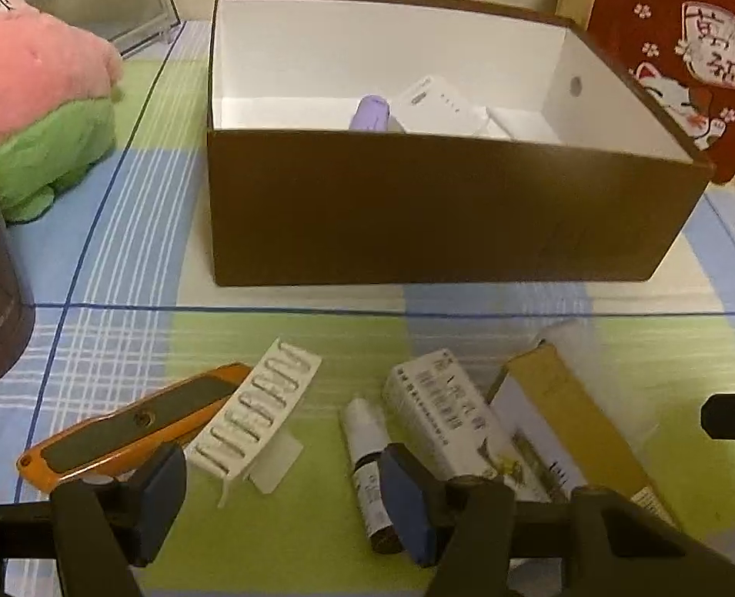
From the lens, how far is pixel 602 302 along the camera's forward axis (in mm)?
412

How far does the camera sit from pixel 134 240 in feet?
1.239

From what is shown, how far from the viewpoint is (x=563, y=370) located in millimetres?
287

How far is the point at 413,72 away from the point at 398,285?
0.251 metres

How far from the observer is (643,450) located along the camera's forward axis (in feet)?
1.087

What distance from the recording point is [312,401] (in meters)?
0.319

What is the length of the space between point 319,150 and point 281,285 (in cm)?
10.9

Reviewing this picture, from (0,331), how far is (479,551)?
11.63 inches

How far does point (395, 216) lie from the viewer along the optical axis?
0.338 meters

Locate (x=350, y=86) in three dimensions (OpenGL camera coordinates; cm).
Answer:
(-1.2, 20.4, -52.7)

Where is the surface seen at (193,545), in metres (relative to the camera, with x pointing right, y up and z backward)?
(-0.082, -0.121, -0.251)

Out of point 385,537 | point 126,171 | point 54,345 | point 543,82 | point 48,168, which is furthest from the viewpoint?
point 543,82

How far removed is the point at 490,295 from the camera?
15.64 inches

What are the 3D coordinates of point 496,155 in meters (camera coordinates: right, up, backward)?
(0.074, 0.080, -0.311)

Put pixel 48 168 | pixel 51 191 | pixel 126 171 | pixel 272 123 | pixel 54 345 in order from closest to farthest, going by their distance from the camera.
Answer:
pixel 54 345, pixel 48 168, pixel 51 191, pixel 126 171, pixel 272 123

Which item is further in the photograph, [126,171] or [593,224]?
[126,171]

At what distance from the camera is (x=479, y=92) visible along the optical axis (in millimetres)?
556

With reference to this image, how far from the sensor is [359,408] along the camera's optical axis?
0.305m

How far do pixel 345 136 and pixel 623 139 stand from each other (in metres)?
0.296

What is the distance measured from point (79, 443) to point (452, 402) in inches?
7.69

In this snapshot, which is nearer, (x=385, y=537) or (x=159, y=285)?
(x=385, y=537)

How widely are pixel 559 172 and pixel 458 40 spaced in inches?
9.65

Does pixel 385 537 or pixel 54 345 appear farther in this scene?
pixel 54 345
